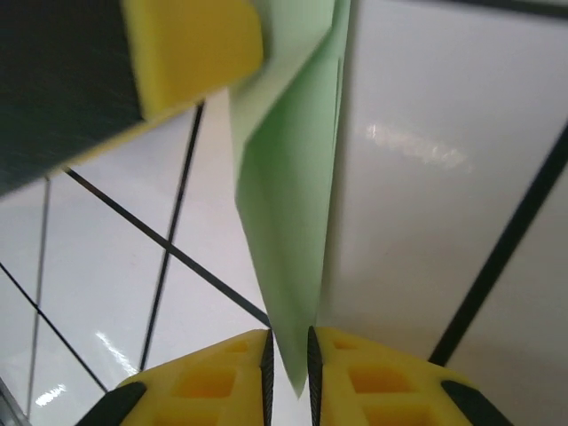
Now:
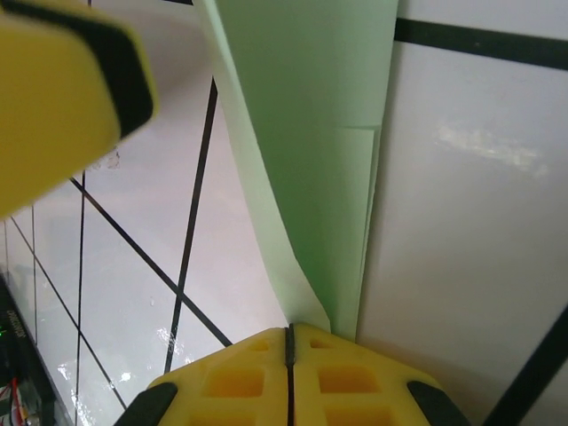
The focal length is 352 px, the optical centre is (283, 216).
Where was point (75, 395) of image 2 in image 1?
[29, 384]
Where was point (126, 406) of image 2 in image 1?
[98, 378]
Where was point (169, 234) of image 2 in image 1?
[157, 189]
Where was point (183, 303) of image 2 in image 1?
[172, 257]
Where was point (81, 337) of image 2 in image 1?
[40, 316]
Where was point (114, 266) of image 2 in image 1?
[88, 232]
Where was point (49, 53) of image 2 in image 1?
out of view
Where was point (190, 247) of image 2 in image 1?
[182, 198]
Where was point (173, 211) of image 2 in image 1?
[163, 165]
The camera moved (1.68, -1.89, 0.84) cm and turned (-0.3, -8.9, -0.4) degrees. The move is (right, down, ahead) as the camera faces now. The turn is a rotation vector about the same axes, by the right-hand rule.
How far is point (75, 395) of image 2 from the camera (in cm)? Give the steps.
Same point in image 1: (29, 384)
Lens distortion: small
Corrected for the turn = (29, 384) rotated by (0.3, 8.9, 0.4) degrees = (104, 365)
Disparity in y = 365 - 395 = -30 px
Pixels from centre = 365 - 216 = 149 px
Depth = (focal length * move down - pixels from centre * move ahead) / disparity = (352 * (-1.89) - 149 * 0.84) / (-30) = (-665.28 - 125.16) / (-30) = -790.44 / (-30) = 26.3 cm
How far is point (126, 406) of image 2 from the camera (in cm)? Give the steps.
Same point in image 1: (98, 378)
Lens distortion: small
Corrected for the turn = (98, 378) rotated by (0.3, 8.9, 0.4) degrees = (162, 364)
Disparity in y = 364 - 406 = -42 px
Pixels from centre = 364 - 216 = 148 px
Depth = (focal length * move down - pixels from centre * move ahead) / disparity = (352 * (-1.89) - 148 * 0.84) / (-42) = (-665.28 - 124.32) / (-42) = -789.6 / (-42) = 18.8 cm
